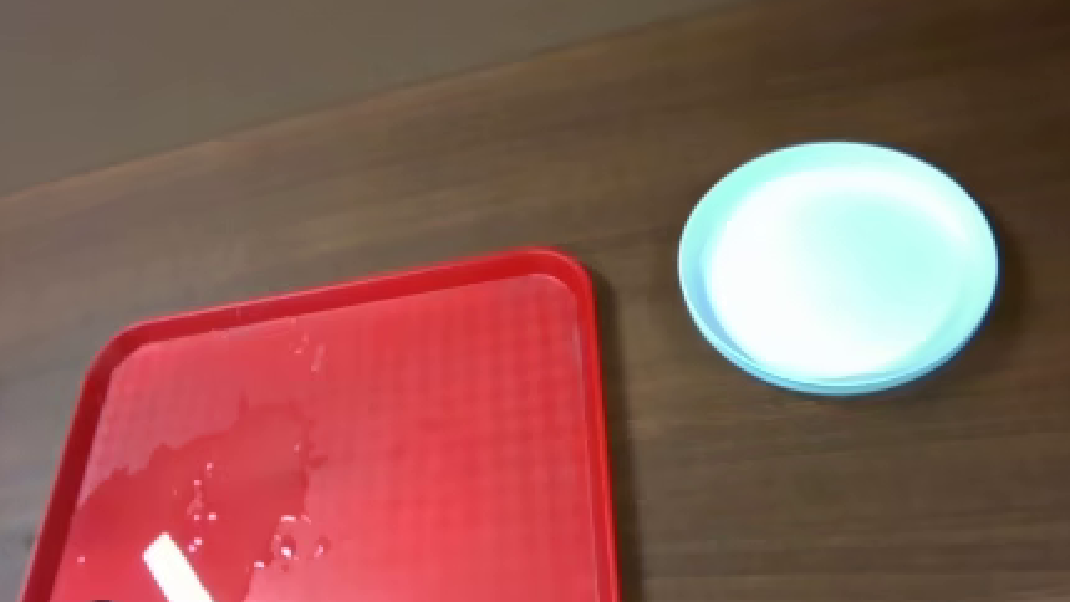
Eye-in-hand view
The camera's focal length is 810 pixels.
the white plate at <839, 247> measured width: 0.185 m
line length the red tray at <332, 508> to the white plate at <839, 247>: 0.374 m
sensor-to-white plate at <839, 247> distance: 0.528 m
